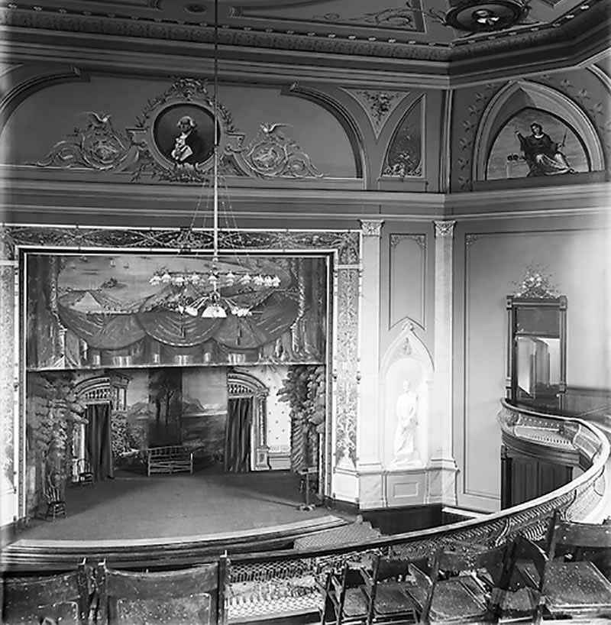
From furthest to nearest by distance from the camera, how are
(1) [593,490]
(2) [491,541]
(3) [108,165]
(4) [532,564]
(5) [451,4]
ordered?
(3) [108,165]
(5) [451,4]
(1) [593,490]
(2) [491,541]
(4) [532,564]

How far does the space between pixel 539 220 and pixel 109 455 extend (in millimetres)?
7054

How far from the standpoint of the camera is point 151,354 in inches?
443

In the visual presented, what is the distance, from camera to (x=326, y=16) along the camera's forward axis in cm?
930

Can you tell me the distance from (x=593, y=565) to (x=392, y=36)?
7091mm

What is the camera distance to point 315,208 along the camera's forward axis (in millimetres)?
11422

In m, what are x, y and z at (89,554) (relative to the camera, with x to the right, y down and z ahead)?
(-2.52, 2.83, 9.62)

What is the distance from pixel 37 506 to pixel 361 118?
6.77 m

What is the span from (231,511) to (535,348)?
15.2 feet

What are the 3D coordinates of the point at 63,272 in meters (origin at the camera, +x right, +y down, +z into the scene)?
(-3.18, -0.53, 10.83)

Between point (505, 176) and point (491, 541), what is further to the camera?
point (505, 176)

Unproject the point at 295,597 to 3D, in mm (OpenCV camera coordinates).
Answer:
(-58, 1730, 5000)

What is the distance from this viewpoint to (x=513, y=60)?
10.1 m

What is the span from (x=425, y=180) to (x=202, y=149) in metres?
3.21

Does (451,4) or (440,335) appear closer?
(451,4)

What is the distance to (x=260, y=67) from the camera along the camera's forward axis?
33.8ft

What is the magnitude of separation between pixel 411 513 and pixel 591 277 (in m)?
4.12

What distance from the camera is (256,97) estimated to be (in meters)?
10.8

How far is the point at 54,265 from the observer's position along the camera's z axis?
10.8m

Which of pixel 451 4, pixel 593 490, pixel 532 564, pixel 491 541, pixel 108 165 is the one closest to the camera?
pixel 532 564

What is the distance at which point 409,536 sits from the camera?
195 inches

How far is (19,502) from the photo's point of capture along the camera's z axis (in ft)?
34.8

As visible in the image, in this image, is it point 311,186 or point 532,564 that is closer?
point 532,564
